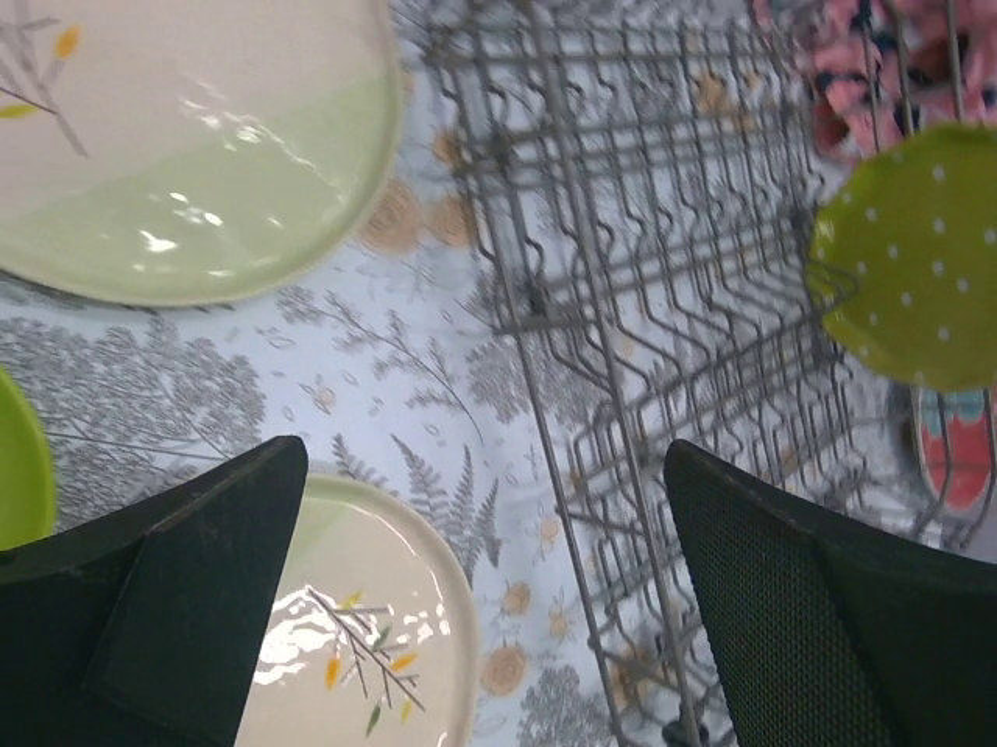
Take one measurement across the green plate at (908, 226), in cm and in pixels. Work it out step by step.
Real span ≈ 18.1 cm
Opposite edges: (903, 145), (903, 382)
Span in the image = 382 − 145 = 237 px
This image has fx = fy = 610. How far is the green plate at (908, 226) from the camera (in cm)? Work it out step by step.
Distance = focal length × real span / span in the image = 610 × 18.1 / 237 = 46.6 cm
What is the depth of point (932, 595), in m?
0.06
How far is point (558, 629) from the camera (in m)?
0.36
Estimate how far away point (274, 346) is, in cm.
27.0
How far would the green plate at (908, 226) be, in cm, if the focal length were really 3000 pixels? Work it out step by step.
Distance = focal length × real span / span in the image = 3000 × 18.1 / 237 = 229.1 cm
